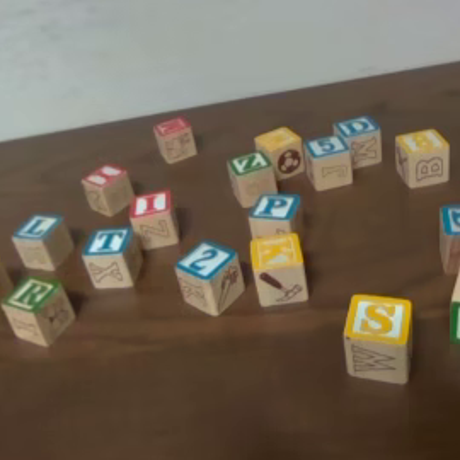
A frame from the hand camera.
Does a push to the left in the image carry the red-faced cube at (154, 220) toward or away from the block at (380, 316)? Away from
If you packed items into a bag while scanning the picture left to right, would the block at (380, 316) go in after the red-faced cube at (154, 220)? Yes
Compared with the block at (380, 316), does the red-faced cube at (154, 220) need the focus ring turned more toward infinity? Yes
